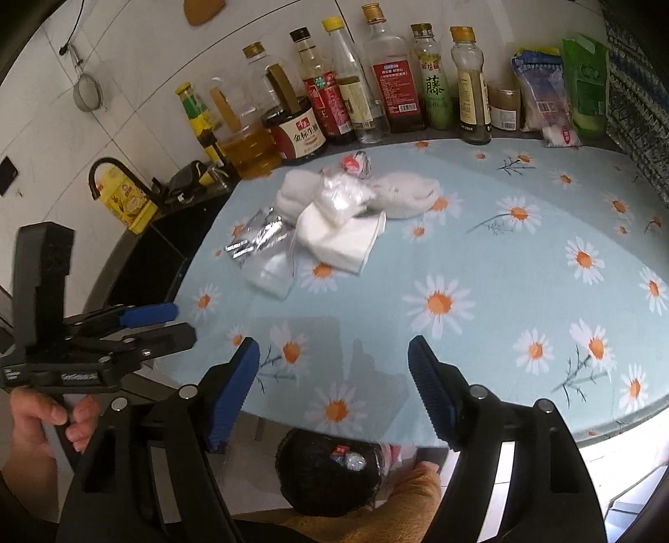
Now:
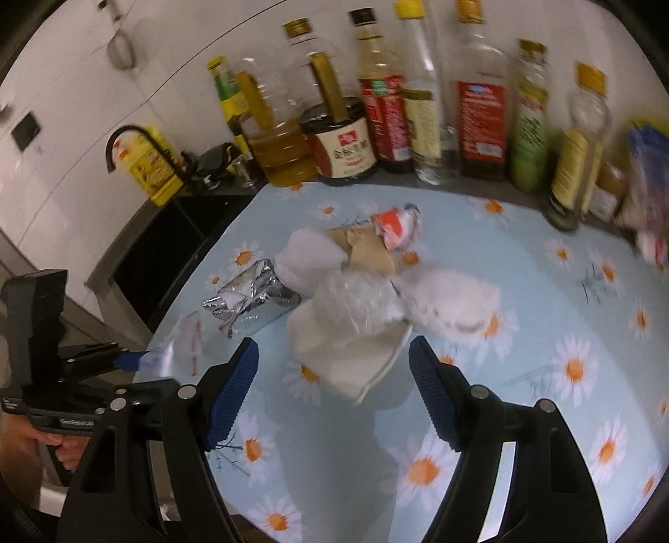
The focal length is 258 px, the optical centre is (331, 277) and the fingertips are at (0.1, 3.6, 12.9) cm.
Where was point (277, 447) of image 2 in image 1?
[313, 339]
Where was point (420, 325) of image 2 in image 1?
[388, 202]
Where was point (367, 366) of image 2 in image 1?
[363, 235]
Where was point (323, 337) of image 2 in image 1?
[326, 226]
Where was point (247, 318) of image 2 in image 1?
[264, 249]
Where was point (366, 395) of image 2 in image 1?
[369, 257]
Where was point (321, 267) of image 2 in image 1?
[312, 187]
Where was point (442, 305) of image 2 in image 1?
[400, 185]
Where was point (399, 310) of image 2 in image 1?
[372, 193]
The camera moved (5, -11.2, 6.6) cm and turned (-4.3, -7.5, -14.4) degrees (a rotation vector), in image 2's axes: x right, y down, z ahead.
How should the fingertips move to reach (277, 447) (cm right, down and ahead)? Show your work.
Match in image 1: (313, 339)
Lens distortion: too large to triangulate
Estimated depth ≈ 18.8 cm
Right of the camera ≈ -4.8 cm
Down from the camera ≈ 15.1 cm
Offset = (right, down, depth) - fingertips = (-4.8, 15.1, 18.8) - (0.1, 3.6, 12.9) = (-4.9, 11.5, 5.9) cm
Between the fingers? no
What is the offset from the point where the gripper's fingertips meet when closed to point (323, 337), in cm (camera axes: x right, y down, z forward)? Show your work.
Match in image 1: (326, 226)
Lens distortion: small
Corrected for the turn = (326, 226) rotated by (4.3, 7.5, 14.4) degrees = (375, 210)
Disparity in y = 210 - 337 = -127 px
Pixels from centre = 210 - 277 = -67 px
Depth = (focal length * move down - pixels from centre * move ahead) / disparity = (258 * (-11.2) - (-67) * 6.6) / (-127) = (-2889.6 - (-442.2)) / (-127) = -2447.4 / (-127) = 19.3 cm
Right of the camera = (x - centre x) * depth / focal length = (323 - 331) * 19.3 / 258 = -0.6 cm
Down from the camera = (y - centre y) * depth / focal length = (337 - 277) * 19.3 / 258 = 4.5 cm
Offset = (right, down, depth) - fingertips = (-0.6, 4.5, 19.3) - (0.1, 3.6, 12.9) = (-0.7, 0.9, 6.4) cm
Between the fingers? no
